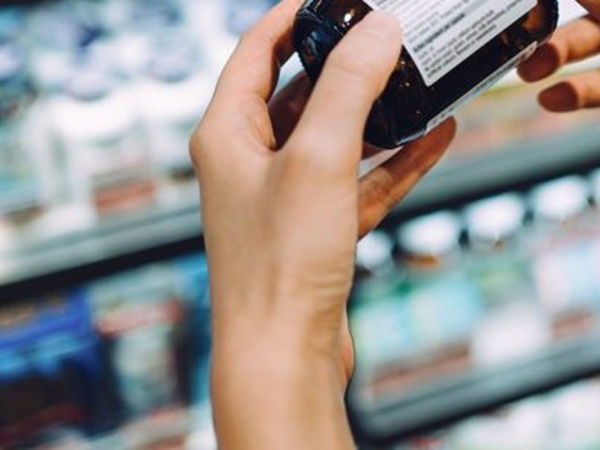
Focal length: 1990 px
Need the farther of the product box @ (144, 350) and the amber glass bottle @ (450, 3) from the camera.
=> product box
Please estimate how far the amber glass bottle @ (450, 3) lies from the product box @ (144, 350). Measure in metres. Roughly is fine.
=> 0.44
